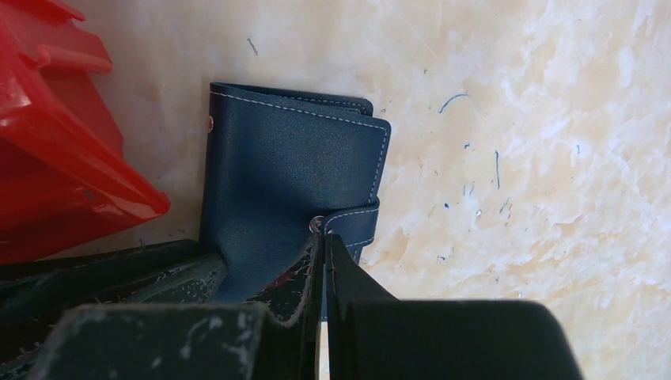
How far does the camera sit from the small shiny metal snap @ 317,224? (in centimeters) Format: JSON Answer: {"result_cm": 16.1}
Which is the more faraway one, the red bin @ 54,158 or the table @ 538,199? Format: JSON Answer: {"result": "table"}
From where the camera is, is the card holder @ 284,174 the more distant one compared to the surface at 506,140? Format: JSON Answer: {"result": false}
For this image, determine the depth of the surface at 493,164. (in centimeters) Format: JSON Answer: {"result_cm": 20.1}
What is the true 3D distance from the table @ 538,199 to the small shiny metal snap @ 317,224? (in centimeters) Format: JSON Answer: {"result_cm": 15.5}
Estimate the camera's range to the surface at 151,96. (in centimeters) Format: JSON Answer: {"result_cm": 13.3}
